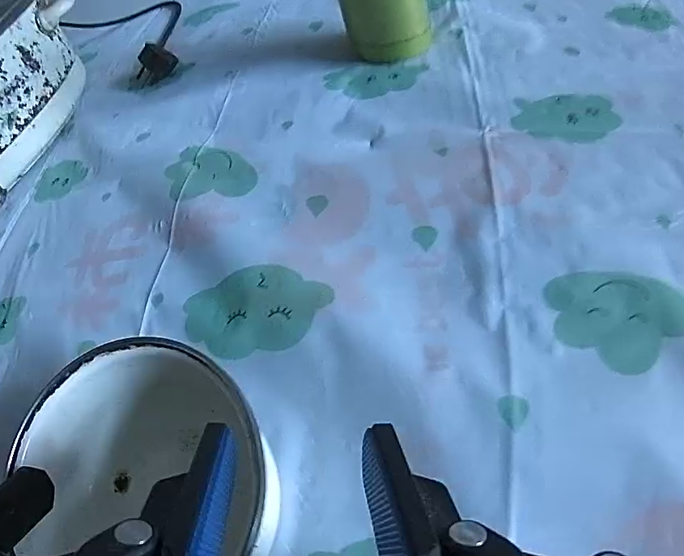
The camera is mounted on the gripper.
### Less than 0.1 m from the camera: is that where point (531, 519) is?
nope

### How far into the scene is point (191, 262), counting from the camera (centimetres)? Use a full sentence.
Point (191, 262) lies at roughly 24.4 cm from the camera.

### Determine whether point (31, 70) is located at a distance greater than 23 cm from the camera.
yep

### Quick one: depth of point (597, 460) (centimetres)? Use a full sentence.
Looking through the camera, point (597, 460) is about 15.0 cm away.

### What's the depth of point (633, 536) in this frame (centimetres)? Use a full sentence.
The z-distance from the camera to point (633, 536) is 13.1 cm.

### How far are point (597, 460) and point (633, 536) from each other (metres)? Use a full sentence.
The straight-line distance between point (597, 460) and point (633, 536) is 0.031 m.

